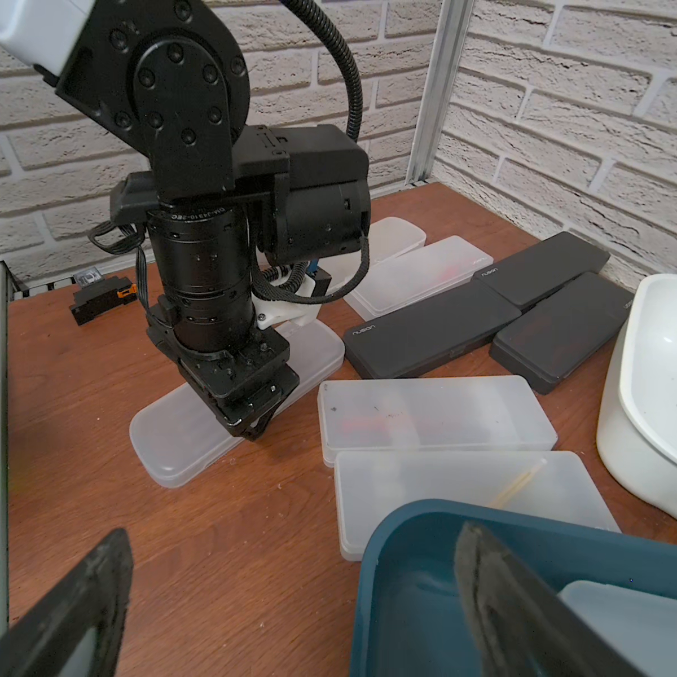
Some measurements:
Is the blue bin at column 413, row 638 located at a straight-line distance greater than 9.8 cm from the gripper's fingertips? Yes.
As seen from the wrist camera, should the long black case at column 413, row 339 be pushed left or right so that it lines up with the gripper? left
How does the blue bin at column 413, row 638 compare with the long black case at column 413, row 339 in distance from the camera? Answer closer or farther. closer
